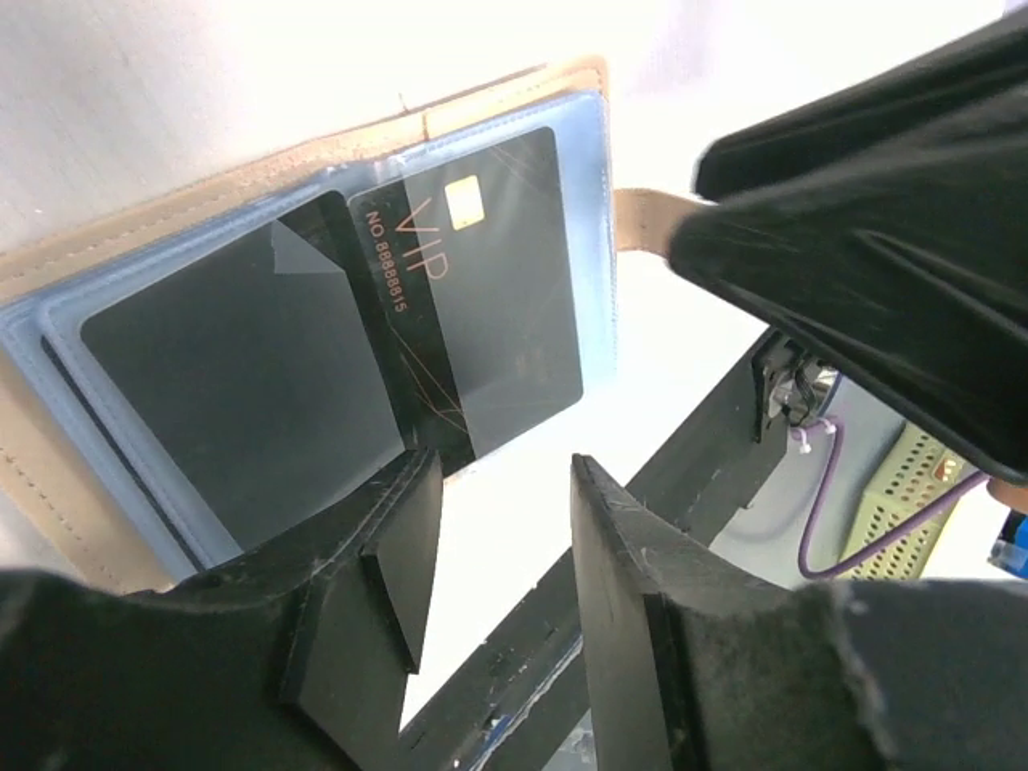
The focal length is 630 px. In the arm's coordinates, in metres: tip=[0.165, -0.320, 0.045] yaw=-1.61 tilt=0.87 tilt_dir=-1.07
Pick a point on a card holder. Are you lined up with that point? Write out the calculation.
Card holder: at (379, 289)
Where the gripper would land if lowered straight down: (427, 416)
Offset right in the picture ≈ -0.011 m
Offset up in the picture ≈ 0.038 m
Picture right, in the arm's axes = (cos(yaw), sin(yaw)) = (cos(-1.61), sin(-1.61)) = (-0.039, -0.999)
Picture up, in the arm's axes = (-sin(yaw), cos(yaw)) = (0.999, -0.039)
Move = offset right * picture right + offset up * picture up = -0.011 * (-0.039, -0.999) + 0.038 * (0.999, -0.039) = (0.038, 0.010) m
Target = tip + move = (0.165, -0.320) + (0.038, 0.010) = (0.203, -0.310) m
Distance to move = sqrt(0.038^2 + 0.010^2) = 0.039 m
Lined up (within 0.02 m)? 0.039 >= 0.02, so no
